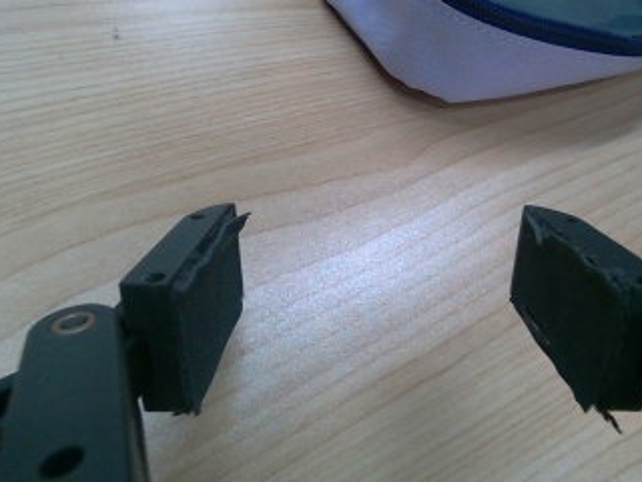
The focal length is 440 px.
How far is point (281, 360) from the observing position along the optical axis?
0.381 feet

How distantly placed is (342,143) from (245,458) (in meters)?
0.104

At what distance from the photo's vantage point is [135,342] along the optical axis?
2.82 inches

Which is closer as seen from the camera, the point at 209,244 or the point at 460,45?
the point at 209,244

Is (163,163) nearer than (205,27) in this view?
Yes

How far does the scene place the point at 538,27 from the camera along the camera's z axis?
0.139 metres

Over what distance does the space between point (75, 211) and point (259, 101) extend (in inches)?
2.78

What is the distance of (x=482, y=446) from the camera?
11.3 cm

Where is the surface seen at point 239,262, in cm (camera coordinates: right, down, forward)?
(-1.9, 0.5, 10.3)

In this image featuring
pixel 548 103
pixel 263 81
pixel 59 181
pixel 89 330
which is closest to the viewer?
pixel 89 330

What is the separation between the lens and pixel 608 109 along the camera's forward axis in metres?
0.197

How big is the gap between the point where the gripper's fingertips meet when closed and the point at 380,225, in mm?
32

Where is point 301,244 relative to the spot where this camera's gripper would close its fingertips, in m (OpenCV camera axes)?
(-0.023, -0.001, 0.023)

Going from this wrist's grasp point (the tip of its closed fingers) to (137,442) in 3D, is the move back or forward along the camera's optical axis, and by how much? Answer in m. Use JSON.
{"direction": "back", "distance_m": 0.057}

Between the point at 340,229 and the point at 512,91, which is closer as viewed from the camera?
the point at 340,229

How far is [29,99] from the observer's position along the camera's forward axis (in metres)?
0.141

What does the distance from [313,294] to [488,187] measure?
8.0 centimetres

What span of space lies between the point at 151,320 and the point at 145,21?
0.461 feet

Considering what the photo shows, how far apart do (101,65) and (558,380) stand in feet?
0.593

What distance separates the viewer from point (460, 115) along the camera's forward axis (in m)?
0.175

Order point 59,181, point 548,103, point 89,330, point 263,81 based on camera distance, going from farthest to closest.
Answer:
point 548,103
point 263,81
point 59,181
point 89,330

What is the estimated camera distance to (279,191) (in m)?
0.141

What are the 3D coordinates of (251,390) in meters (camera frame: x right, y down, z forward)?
(-0.017, 0.038, 0.111)

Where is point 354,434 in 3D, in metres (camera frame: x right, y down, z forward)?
(0.009, 0.049, 0.110)

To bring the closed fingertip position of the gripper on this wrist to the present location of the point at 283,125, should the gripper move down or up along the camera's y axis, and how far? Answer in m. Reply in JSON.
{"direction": "up", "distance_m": 0.043}

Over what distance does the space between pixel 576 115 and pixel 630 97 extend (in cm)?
4.4

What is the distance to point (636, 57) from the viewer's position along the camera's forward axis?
0.157 meters
